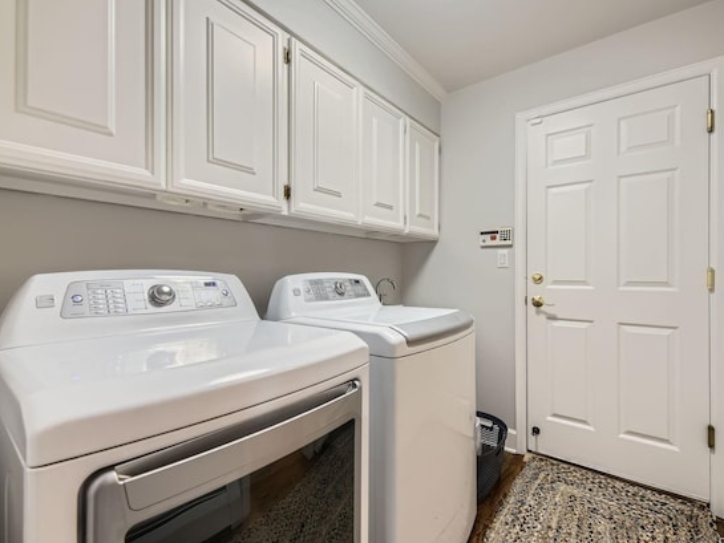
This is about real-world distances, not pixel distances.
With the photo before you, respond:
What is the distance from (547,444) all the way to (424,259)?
1.42 meters

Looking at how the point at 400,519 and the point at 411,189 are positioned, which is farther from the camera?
the point at 411,189

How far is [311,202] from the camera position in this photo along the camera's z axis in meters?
1.54

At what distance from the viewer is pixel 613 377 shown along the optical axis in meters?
1.91

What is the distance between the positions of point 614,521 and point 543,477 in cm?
39

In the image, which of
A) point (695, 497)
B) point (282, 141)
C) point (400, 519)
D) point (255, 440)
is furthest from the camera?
point (695, 497)

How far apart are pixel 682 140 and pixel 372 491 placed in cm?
219

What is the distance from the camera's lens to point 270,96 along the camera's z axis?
4.53ft

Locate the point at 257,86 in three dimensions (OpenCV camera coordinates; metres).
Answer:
(-0.39, -0.69, 1.34)

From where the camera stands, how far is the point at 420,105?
2.33 meters

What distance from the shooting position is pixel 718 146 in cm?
163

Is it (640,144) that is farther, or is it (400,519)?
(640,144)

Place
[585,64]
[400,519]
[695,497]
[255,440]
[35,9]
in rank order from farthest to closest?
[585,64]
[695,497]
[400,519]
[35,9]
[255,440]

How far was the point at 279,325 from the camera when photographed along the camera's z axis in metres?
1.15

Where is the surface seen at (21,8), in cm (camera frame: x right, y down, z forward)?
(-79, -61, 86)

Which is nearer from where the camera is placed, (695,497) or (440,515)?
(440,515)

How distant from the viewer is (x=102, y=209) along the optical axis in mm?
1220

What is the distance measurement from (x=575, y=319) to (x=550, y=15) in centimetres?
165

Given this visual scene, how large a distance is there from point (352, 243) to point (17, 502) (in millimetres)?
1824

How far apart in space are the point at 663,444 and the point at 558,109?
76.7 inches

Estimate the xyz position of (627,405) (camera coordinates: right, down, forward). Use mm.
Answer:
(1462, 737, 1870)

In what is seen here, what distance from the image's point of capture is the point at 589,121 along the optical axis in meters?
1.99

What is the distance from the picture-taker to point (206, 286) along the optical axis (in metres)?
1.24
